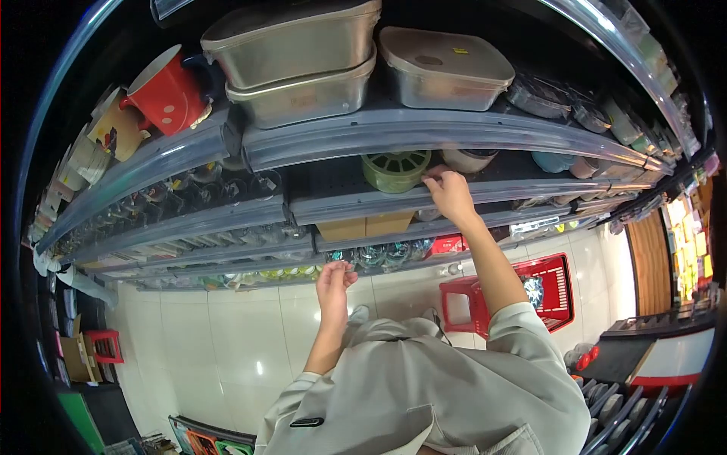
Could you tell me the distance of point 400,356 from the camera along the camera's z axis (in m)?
0.328

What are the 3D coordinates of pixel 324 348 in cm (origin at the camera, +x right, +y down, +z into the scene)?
(-8.7, 21.7, 37.7)

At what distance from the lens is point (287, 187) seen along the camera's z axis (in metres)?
0.491

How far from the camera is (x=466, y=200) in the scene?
0.396 meters

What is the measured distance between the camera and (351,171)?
0.521 meters

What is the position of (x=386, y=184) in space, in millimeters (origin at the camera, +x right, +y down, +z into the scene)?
(30, -96, 499)

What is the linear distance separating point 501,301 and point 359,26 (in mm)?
442

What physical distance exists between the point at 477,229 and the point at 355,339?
1.152 feet

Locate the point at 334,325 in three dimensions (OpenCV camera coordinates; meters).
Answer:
(-0.069, 0.173, 0.391)

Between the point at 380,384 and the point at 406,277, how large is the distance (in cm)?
113.8

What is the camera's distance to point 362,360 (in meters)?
0.333

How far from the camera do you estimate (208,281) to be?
1.045 meters

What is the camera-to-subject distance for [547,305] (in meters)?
0.798

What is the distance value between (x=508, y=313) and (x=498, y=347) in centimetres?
6.7

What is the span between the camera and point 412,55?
227 mm

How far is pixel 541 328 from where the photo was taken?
0.921 feet
